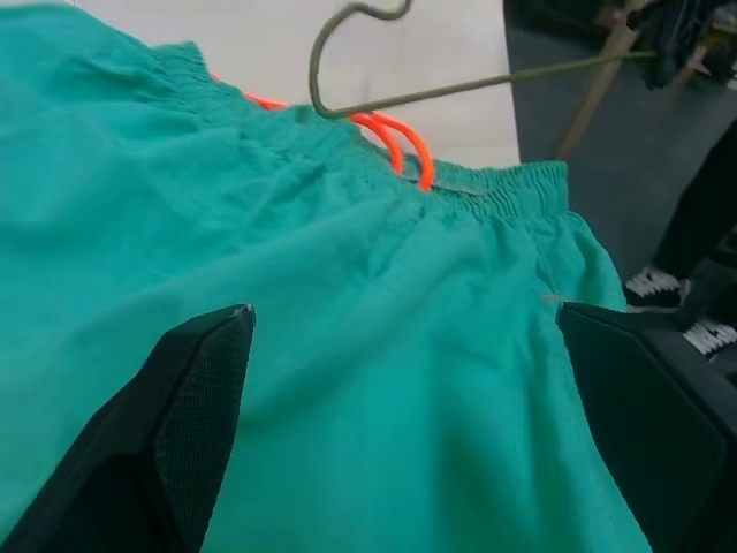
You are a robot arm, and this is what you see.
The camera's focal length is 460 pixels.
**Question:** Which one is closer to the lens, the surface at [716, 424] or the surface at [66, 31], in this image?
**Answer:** surface at [716, 424]

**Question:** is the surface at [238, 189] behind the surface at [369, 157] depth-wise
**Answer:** No

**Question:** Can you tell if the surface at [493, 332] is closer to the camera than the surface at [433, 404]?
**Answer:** No

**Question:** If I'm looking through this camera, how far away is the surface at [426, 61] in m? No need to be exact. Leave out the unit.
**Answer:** 0.35

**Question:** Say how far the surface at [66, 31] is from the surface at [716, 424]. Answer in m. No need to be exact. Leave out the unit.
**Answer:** 0.29

